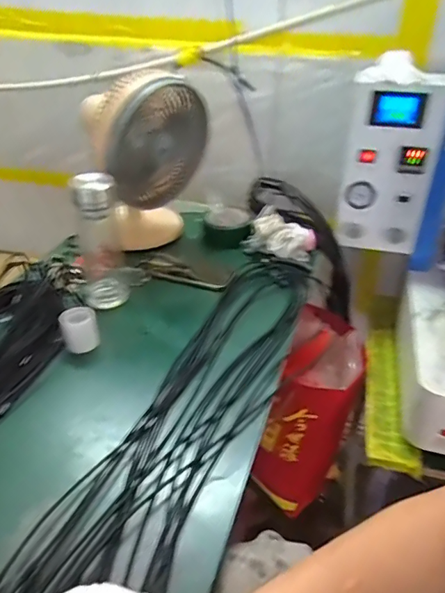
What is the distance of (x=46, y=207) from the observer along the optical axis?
1420 millimetres

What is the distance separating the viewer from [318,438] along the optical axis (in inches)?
32.05

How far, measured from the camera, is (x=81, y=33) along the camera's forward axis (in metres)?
1.174

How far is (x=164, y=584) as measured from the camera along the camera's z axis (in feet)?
1.364

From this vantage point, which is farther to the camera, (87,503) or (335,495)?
(335,495)

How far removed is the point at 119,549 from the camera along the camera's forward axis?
1.423ft

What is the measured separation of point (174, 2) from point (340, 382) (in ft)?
3.105

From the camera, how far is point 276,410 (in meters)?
0.818

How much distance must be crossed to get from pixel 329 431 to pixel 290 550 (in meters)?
0.379

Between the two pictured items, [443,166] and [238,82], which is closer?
[443,166]

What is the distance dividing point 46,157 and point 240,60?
622mm

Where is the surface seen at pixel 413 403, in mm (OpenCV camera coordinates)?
(287, 160, 703)

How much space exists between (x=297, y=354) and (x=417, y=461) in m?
0.317

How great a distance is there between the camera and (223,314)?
2.426 feet

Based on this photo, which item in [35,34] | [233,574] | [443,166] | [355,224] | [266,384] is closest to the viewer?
[233,574]

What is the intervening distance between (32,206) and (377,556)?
1.376m

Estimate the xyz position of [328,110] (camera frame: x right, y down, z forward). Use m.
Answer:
(0.219, -0.385, 0.967)

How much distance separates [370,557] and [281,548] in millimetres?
105

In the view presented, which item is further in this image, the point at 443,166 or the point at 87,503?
the point at 443,166

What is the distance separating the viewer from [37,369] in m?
0.633

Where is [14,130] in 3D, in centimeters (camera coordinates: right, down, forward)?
(-59.5, -47.6, 133.7)

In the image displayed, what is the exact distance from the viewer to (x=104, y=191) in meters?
0.678

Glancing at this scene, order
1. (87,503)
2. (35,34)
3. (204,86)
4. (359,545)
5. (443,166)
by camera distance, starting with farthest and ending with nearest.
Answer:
(35,34)
(204,86)
(443,166)
(87,503)
(359,545)
